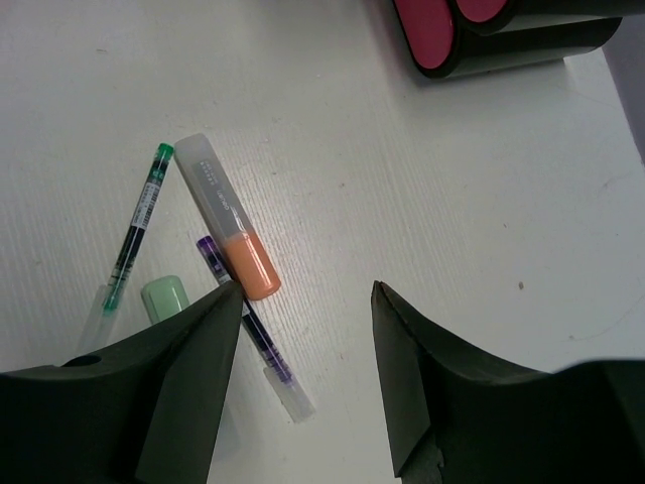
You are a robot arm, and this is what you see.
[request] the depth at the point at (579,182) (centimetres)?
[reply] 39.6 centimetres
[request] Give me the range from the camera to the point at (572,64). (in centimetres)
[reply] 41.8 centimetres
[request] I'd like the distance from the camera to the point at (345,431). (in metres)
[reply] 0.280 metres
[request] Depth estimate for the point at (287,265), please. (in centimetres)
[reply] 28.3 centimetres
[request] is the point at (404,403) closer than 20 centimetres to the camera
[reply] yep
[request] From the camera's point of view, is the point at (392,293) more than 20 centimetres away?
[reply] nope
